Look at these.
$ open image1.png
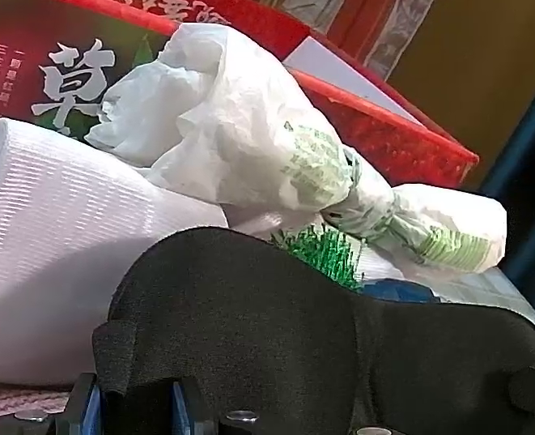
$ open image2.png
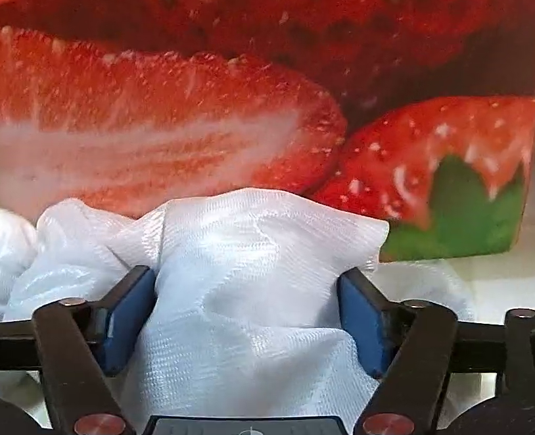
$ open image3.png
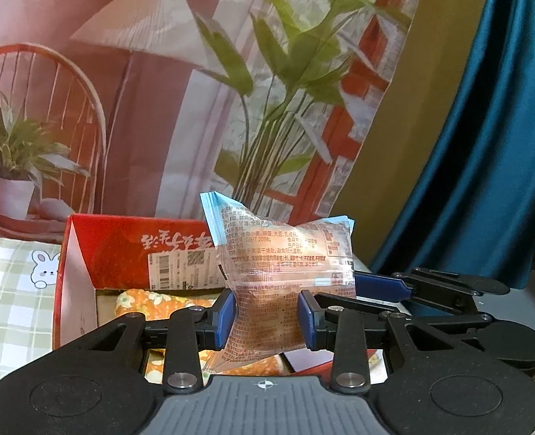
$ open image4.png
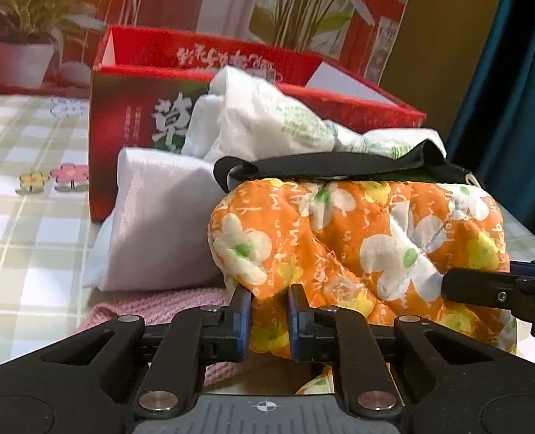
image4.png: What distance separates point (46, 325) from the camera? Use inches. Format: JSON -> {"estimate_in": 7.3}
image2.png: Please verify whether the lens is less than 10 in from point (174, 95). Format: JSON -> {"estimate": true}
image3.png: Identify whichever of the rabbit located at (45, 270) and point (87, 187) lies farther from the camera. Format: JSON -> {"estimate": "point (87, 187)"}
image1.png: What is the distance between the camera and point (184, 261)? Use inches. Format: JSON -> {"estimate_in": 5.8}
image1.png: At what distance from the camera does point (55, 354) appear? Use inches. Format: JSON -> {"estimate_in": 6.9}
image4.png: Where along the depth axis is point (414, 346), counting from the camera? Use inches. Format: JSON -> {"estimate_in": 3.0}
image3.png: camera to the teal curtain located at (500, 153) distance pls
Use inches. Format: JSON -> {"estimate_in": 16.8}
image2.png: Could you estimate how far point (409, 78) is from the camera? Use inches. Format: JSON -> {"estimate_in": 4.9}
